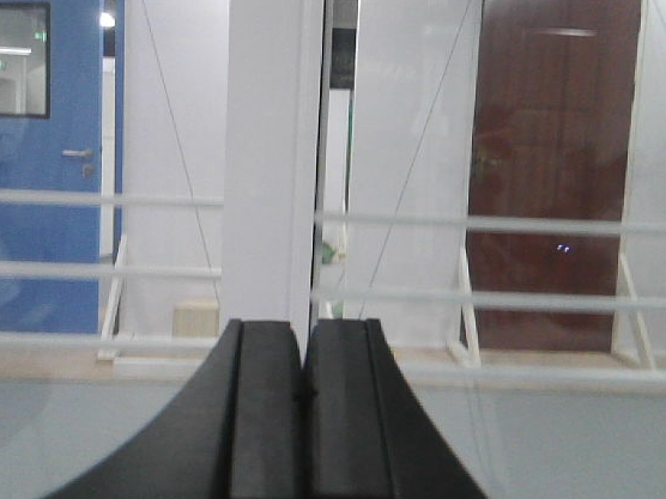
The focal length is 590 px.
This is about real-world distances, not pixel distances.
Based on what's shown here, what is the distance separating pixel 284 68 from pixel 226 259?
0.176m

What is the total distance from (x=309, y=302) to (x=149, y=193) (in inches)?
7.38

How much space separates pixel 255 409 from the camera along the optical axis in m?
0.088

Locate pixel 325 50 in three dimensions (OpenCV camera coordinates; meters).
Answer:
(-0.007, -0.191, 0.562)

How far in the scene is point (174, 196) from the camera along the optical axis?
0.550 metres

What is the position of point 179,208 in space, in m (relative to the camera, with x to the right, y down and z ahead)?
(-0.142, -0.038, 0.546)

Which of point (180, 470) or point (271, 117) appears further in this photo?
point (271, 117)

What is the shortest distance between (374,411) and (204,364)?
3.1 cm

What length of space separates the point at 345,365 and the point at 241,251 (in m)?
0.402

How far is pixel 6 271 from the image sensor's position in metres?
0.578

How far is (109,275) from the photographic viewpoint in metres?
0.594

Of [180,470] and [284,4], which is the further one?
[284,4]

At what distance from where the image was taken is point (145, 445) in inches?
3.10

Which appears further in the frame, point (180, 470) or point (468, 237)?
point (468, 237)

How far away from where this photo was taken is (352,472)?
2.99 inches

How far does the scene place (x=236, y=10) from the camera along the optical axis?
0.513 m

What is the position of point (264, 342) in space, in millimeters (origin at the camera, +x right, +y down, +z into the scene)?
(-12, 16, 105)

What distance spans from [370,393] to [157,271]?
496 mm

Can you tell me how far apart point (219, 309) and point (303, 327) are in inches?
2.81

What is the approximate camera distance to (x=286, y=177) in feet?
1.602

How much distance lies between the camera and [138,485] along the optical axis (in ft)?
0.230
